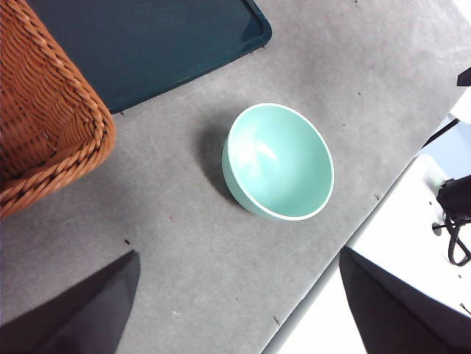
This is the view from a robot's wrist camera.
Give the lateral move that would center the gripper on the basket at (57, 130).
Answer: Left by 14.8 centimetres.
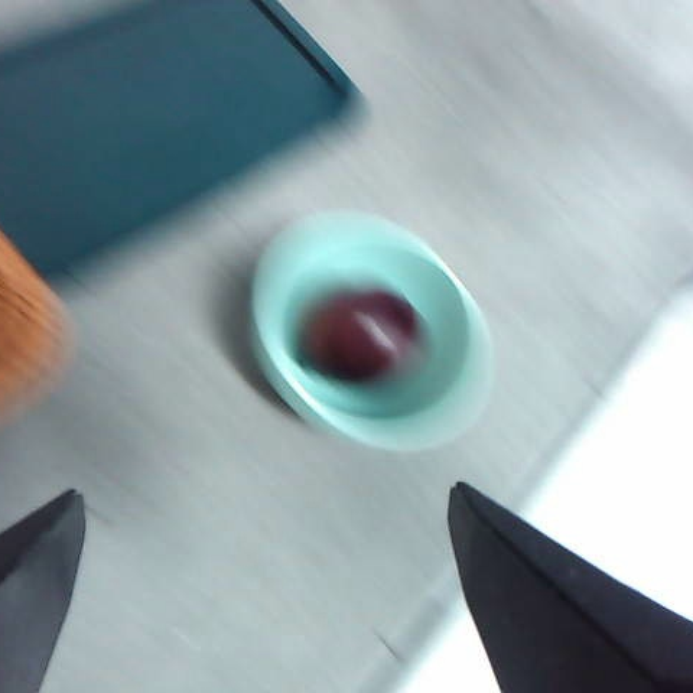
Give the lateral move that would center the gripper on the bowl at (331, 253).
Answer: Right by 3.3 centimetres.
